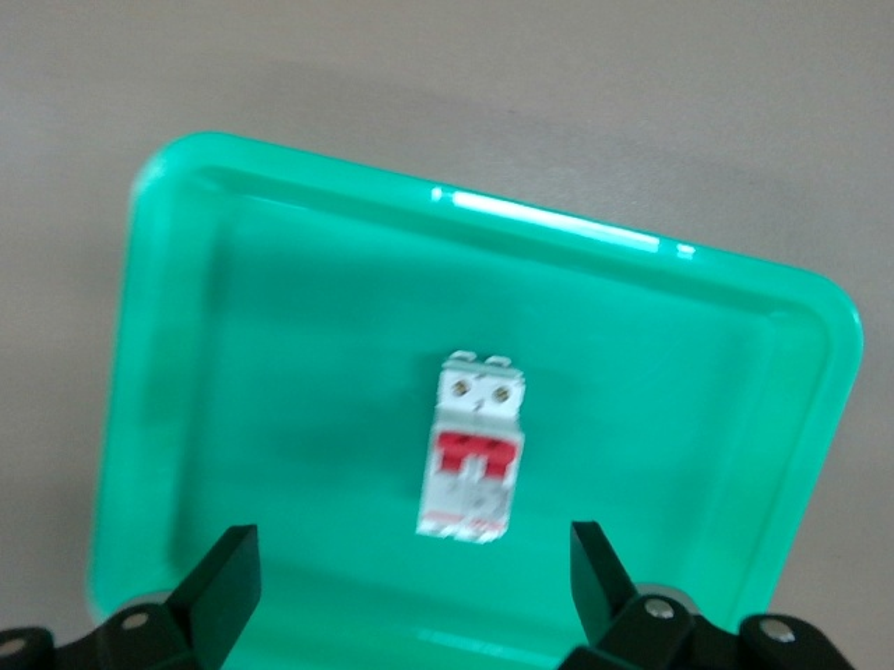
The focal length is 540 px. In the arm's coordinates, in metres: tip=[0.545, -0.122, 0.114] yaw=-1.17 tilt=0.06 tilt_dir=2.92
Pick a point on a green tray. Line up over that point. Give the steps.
Green tray: pixel (302, 292)
Spot straight below the gripper: (426, 468)
Error right in the picture ~ -0.065 m
Error up in the picture ~ 0.064 m
Picture right, in the arm's axes = (cos(yaw), sin(yaw)) = (cos(-1.17), sin(-1.17)) = (0.390, -0.921)
Picture up, in the arm's axes = (-sin(yaw), cos(yaw)) = (0.921, 0.390)
Move = error right * picture right + error up * picture up = -0.065 * (0.390, -0.921) + 0.064 * (0.921, 0.390) = (0.034, 0.085) m
Goal = tip + move = (0.545, -0.122) + (0.034, 0.085) = (0.579, -0.037) m
Length of the move = sqrt(0.034**2 + 0.085**2) = 0.092 m
Already lined up (within 0.02 m)? 0.092 >= 0.02, so no
